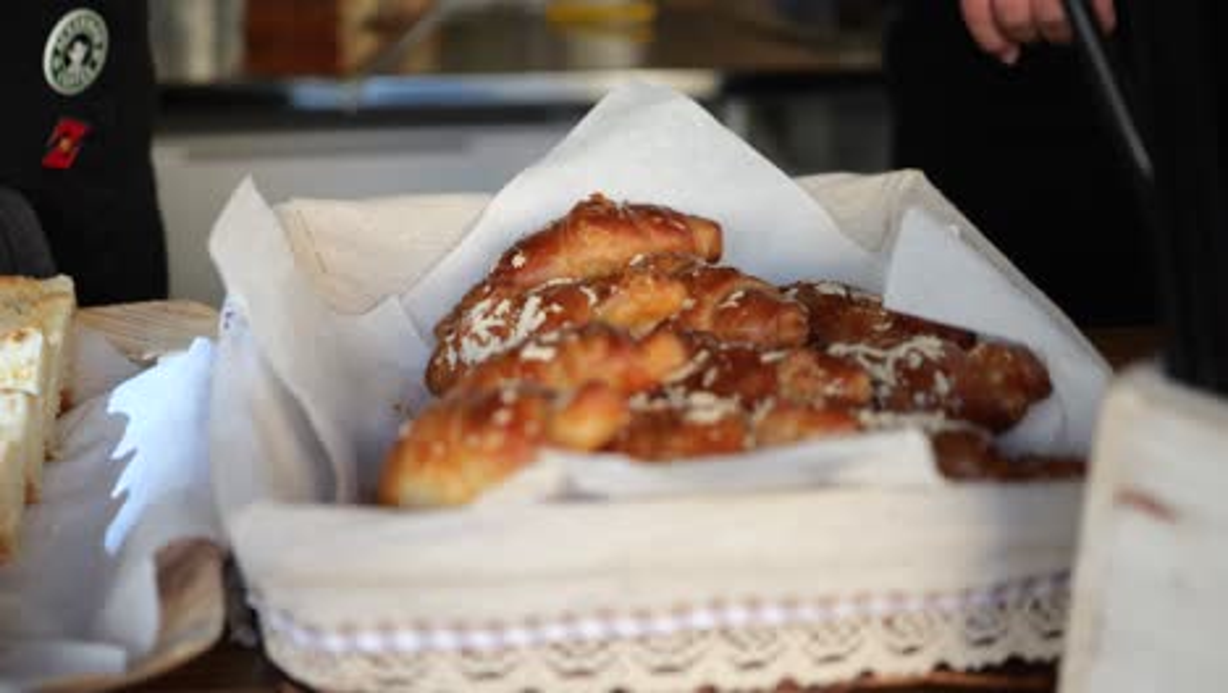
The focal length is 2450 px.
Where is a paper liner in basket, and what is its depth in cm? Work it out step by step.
Position in the image: (628, 164)
Endpoints: (226, 282), (1006, 266)
Span in pixels = √((1006 − 226)² + (282 − 266)²) = 780 px
True span ≈ 34.1 cm
Depth = focal length × true span ÷ span in pixels = 2450 × 34.1 ÷ 780 = 107.1 cm
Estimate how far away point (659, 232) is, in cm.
103.7
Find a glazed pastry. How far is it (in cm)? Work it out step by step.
Position in the image: (620, 308)
Endpoints: (436, 332), (798, 303)
Span in pixels = √((798 − 436)² + (332 − 303)²) = 363 px
True span ≈ 14.5 cm
Depth = focal length × true span ÷ span in pixels = 2450 × 14.5 ÷ 363 = 97.9 cm
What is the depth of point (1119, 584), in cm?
75.5
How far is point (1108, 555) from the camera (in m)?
0.756
